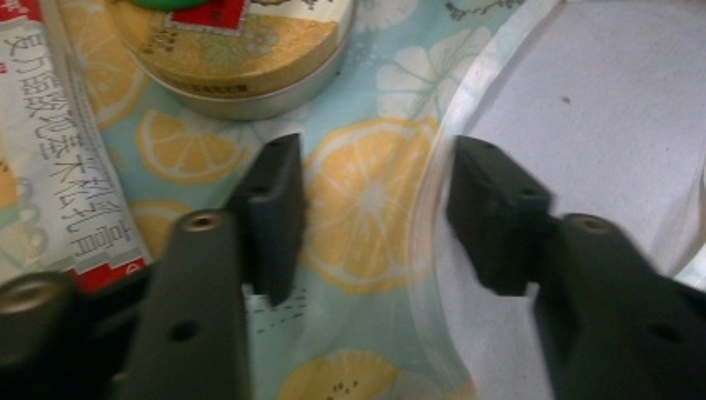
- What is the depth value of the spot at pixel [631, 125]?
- 4.7 in
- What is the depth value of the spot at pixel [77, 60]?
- 4.6 in
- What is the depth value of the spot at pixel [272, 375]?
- 3.6 in
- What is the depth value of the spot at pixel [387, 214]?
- 4.1 in
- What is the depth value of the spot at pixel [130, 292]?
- 2.6 in
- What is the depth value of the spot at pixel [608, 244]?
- 2.6 in
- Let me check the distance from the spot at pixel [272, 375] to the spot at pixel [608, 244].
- 3.2 in
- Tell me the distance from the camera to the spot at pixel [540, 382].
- 3.8 in
